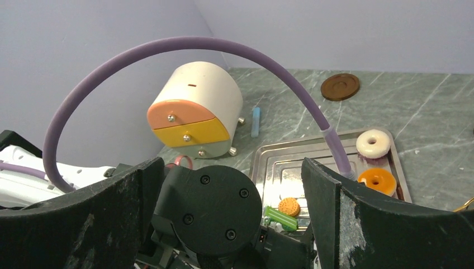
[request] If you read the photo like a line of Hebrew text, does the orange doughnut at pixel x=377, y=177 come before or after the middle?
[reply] before
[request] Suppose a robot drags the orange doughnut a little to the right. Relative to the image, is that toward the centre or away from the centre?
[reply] away from the centre
